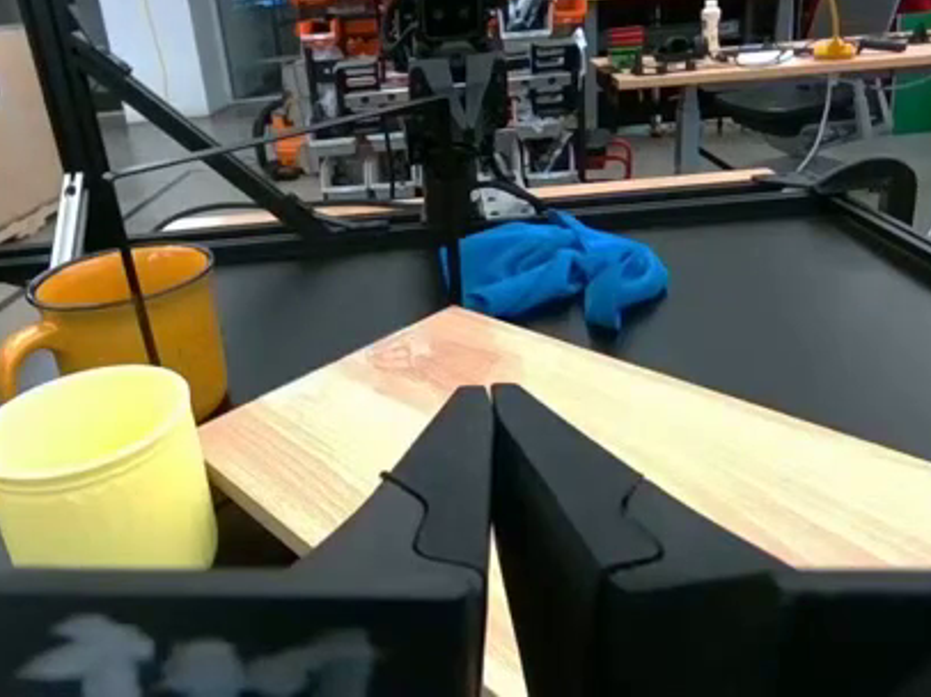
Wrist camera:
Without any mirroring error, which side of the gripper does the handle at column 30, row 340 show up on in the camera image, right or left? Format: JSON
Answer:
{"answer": "left"}
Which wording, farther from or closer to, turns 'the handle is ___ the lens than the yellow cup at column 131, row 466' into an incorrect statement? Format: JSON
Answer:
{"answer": "closer to"}
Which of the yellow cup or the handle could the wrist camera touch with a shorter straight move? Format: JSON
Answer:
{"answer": "the yellow cup"}
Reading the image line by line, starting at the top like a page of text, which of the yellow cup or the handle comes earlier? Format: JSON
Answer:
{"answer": "the handle"}
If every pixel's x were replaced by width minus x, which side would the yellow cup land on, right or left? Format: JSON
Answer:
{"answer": "right"}
